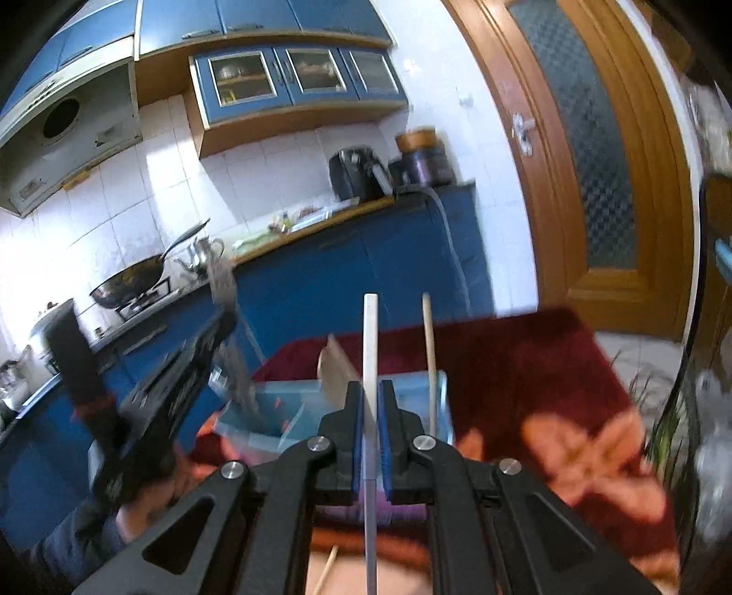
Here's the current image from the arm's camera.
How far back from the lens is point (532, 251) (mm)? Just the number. 1185
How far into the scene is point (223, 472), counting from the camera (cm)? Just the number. 6.4
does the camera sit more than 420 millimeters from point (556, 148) Yep.
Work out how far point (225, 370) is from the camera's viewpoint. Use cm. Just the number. 23.4
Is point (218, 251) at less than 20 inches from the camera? Nope.
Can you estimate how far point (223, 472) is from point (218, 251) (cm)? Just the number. 119.8
